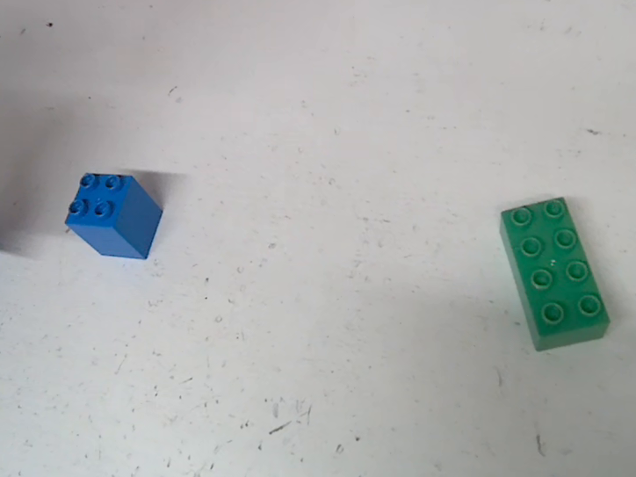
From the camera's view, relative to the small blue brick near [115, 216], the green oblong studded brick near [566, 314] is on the right.
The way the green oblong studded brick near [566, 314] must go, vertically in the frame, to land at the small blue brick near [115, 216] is up.
